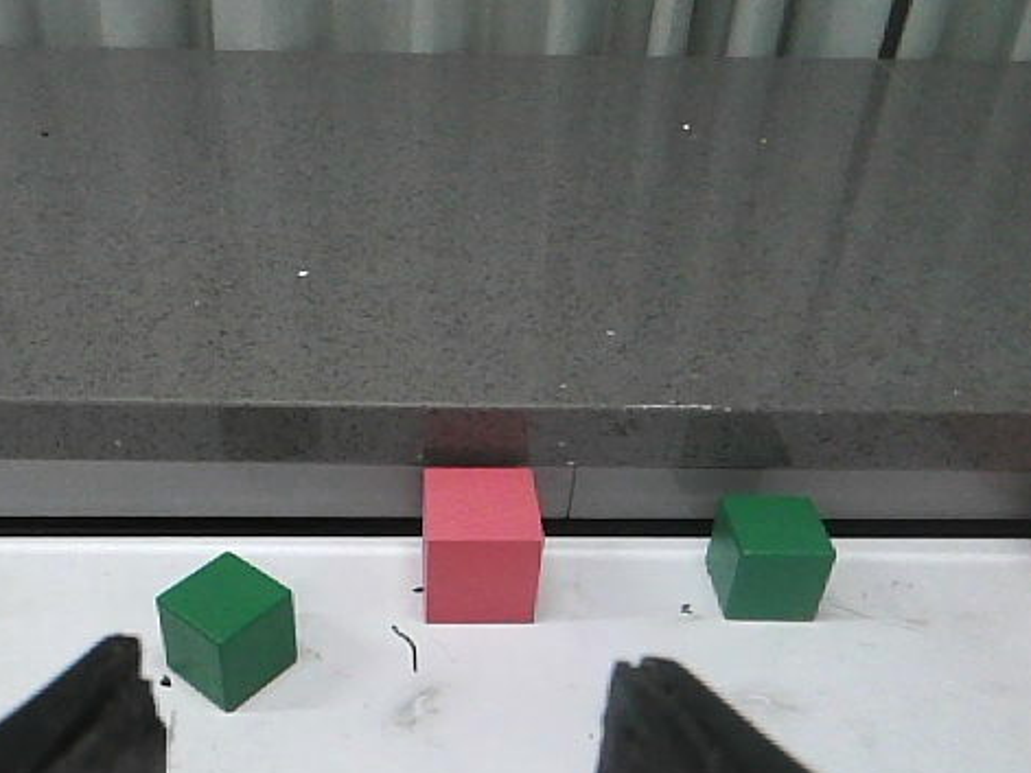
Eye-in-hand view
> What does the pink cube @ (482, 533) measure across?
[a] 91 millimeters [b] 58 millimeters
b
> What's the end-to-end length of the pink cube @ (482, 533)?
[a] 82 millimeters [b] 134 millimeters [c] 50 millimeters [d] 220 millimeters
a
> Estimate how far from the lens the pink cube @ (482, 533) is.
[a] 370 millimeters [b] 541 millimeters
b
